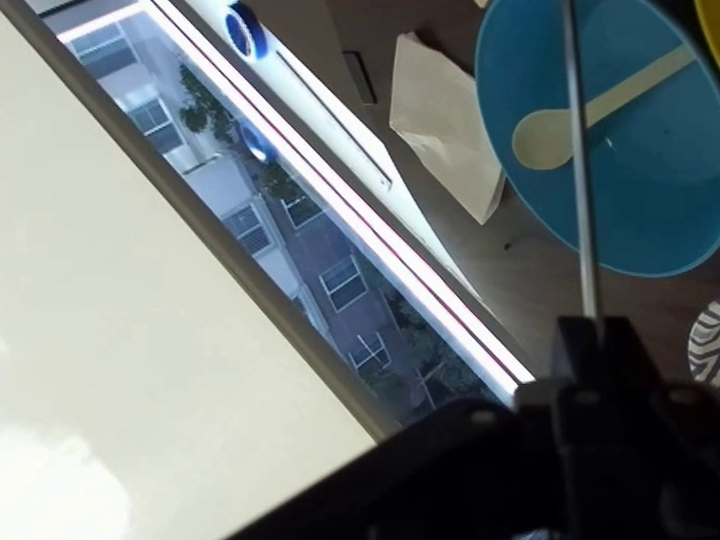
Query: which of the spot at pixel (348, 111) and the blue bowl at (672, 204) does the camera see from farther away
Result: The spot at pixel (348, 111)
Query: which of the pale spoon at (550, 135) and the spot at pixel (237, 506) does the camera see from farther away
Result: The spot at pixel (237, 506)
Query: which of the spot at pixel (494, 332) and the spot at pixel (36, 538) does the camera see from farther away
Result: The spot at pixel (494, 332)
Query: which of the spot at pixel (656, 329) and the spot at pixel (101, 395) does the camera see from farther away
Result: The spot at pixel (101, 395)
